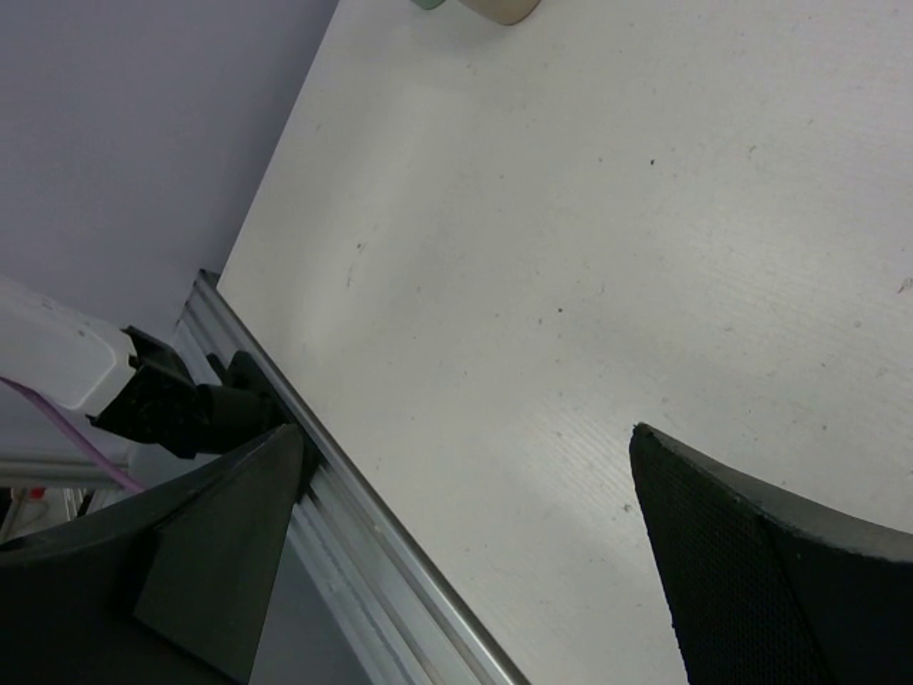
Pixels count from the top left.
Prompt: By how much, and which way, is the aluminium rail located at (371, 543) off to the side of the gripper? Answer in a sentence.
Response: The horizontal offset in the image from the tool tip to the aluminium rail located at (371, 543) is 0.071 m to the left.

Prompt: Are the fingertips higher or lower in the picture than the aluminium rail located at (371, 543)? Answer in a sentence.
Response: In the picture, the fingertips appear higher than the aluminium rail located at (371, 543).

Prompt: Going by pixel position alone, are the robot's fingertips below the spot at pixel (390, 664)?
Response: No.

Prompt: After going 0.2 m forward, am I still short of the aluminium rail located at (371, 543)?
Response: No.

